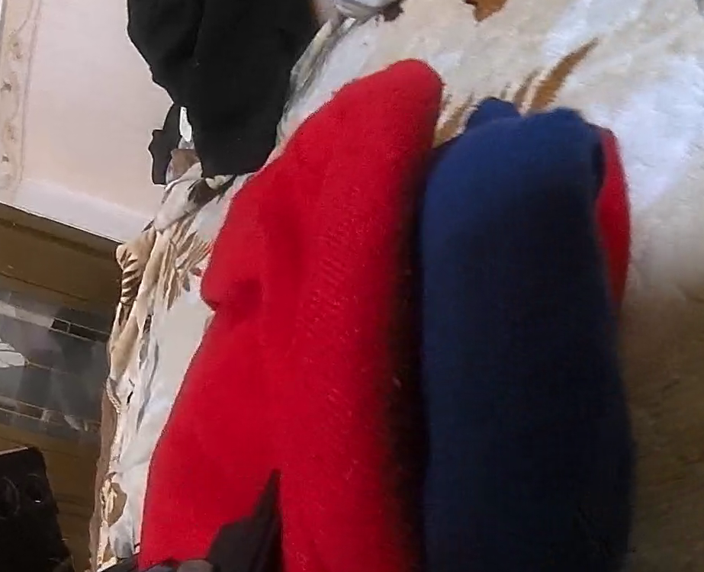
Question: i need the depth for the point at 239,85
[cm] Answer in JSON.
Answer: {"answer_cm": 43.7}

Question: i need the depth for the point at 381,11
[cm] Answer in JSON.
Answer: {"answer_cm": 28.7}

Question: i need the depth for the point at 695,489
[cm] Answer in JSON.
Answer: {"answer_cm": 6.8}

Question: i need the depth for the point at 94,269
[cm] Answer in JSON.
Answer: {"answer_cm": 123.4}

Question: i need the depth for the point at 69,220
[cm] Answer in JSON.
Answer: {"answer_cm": 120.0}

Question: i need the depth for the point at 155,239
[cm] Answer in JSON.
Answer: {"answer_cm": 77.6}

Question: camera to the point at 661,92 distance pls
[cm] Answer in JSON.
Answer: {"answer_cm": 10.4}

